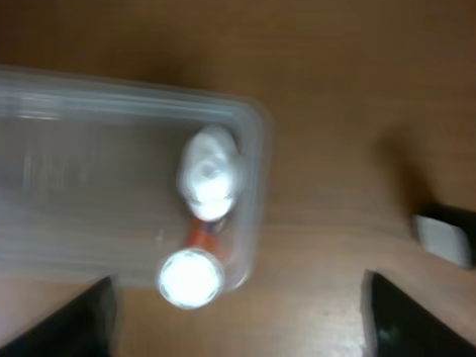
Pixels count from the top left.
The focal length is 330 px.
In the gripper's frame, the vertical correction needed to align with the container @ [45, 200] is 9 centimetres down.
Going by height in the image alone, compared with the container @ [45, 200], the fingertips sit lower.
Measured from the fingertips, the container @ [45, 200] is 29 centimetres away.
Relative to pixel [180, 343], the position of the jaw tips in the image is higher.
